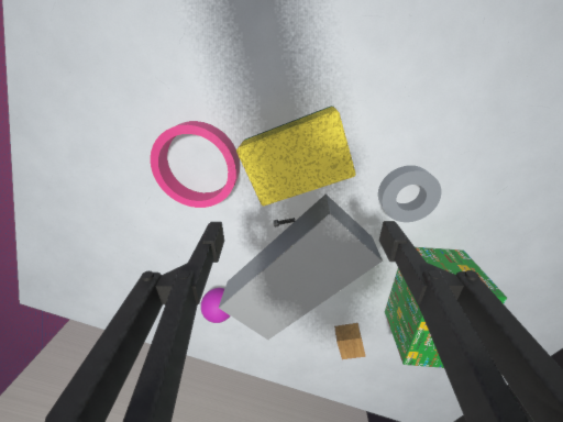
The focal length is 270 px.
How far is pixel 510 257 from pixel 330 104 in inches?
12.15

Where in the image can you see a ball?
(213,306)

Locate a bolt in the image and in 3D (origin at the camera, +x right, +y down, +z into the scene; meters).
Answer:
(283, 222), at (0.002, 0.014, 0.338)

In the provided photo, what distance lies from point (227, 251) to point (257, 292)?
74mm

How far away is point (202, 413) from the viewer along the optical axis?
2.041 ft

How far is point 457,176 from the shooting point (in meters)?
0.305

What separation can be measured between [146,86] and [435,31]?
0.283 meters

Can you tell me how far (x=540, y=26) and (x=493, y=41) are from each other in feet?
0.125

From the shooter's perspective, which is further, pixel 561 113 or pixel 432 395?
pixel 432 395

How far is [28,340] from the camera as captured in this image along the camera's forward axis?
1.976 meters

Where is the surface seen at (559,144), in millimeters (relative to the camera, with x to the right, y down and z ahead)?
(291, -70, 284)

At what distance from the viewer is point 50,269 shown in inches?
15.99

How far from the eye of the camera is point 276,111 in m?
0.284

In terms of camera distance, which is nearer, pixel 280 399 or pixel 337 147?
pixel 337 147

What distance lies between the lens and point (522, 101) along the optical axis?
267mm

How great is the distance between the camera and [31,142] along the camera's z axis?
315 millimetres

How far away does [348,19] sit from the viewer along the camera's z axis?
244mm

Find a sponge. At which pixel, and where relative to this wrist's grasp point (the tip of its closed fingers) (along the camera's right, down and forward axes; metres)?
(297, 156), offset (0.004, -0.064, 0.113)

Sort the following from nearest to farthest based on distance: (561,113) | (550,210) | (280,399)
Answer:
(561,113), (550,210), (280,399)

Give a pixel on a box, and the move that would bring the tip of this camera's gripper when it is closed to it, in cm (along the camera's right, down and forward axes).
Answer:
(300, 269), offset (1.1, 5.7, 16.4)

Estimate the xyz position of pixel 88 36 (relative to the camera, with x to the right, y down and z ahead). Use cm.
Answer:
(-18.6, -16.8, 26.2)

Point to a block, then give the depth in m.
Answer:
[350,341], 0.402 m
